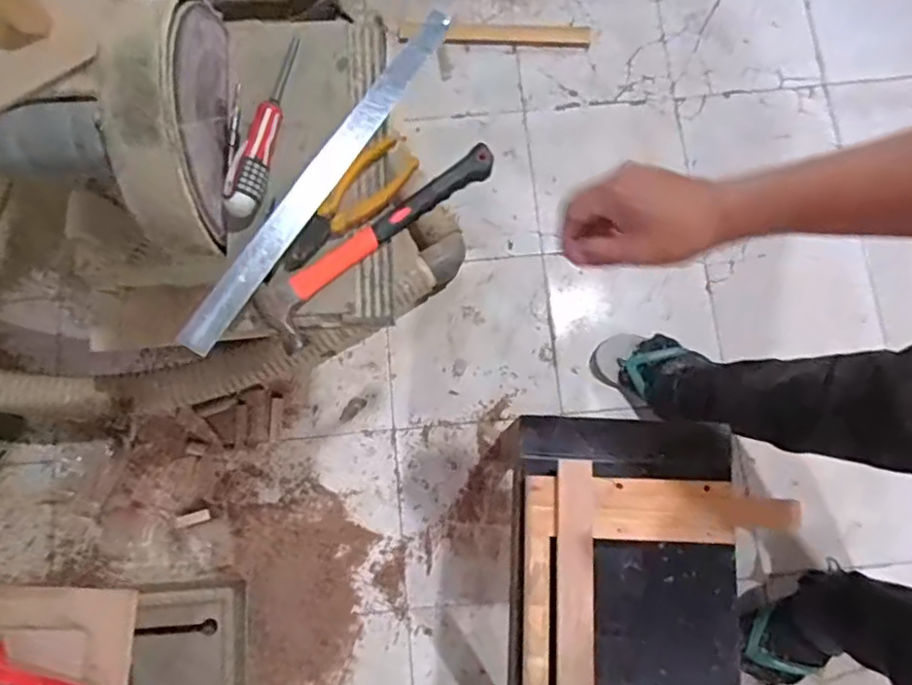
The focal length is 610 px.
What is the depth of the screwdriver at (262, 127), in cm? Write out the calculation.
Edge pixels: (294, 36), (236, 219)
Actual size across the line of sight ≈ 18.5 cm
Size in the image = √((294 − 236)² + (219 − 36)²) = 192 px
Distance = focal length × actual size ÷ size in the image = 610 × 18.5 ÷ 192 = 58.8 cm
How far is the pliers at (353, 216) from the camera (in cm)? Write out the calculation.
Edge pixels: (398, 137), (292, 271)
Actual size across the line of sight ≈ 16.4 cm
Size in the image = √((398 − 292)² + (271 − 137)²) = 171 px
Distance = focal length × actual size ÷ size in the image = 610 × 16.4 ÷ 171 = 58.5 cm
